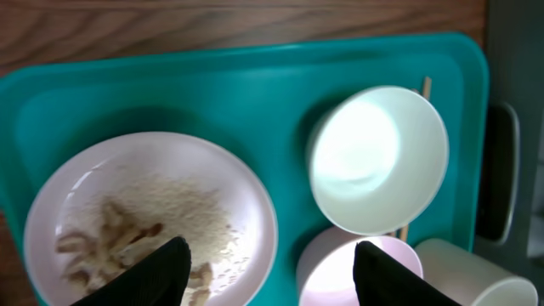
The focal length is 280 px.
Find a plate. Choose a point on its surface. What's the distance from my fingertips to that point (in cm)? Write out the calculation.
Where the fingertips would meet: at (270, 251), depth: about 9.5 cm
Plate: at (170, 170), depth: about 21.7 cm
Ahead = object depth - fingertip depth = 21.7 - 9.5 = 12.2 cm
Right of the fingertips: about -8.0 cm
Down from the fingertips: about -2.1 cm
Distance = sqrt(ahead^2 + right^2 + down^2) = sqrt(12.2^2 + (-8.0)^2 + (-2.1)^2) = 14.7 cm
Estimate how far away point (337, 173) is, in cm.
25.8
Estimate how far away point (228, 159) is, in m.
0.22
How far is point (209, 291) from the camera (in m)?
0.25
